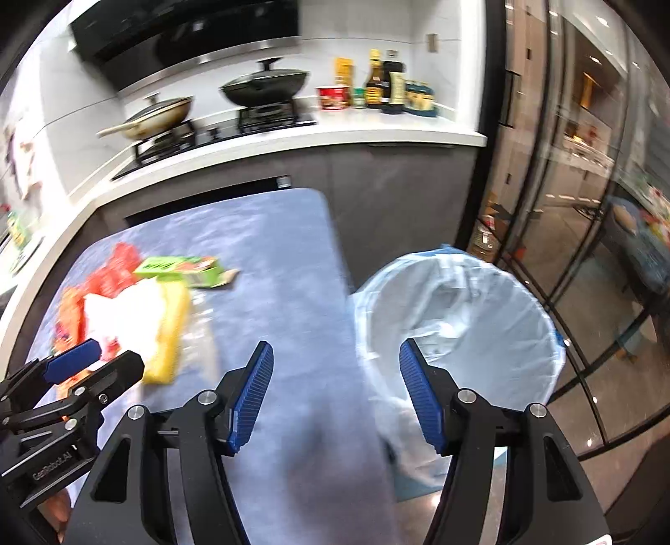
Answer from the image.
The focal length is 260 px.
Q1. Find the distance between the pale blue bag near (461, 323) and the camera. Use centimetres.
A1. about 39.0 cm

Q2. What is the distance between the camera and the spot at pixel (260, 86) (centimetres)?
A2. about 61.2 cm

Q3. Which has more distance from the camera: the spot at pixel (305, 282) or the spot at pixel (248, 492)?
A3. the spot at pixel (305, 282)

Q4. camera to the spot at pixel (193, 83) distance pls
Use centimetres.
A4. about 78.6 cm

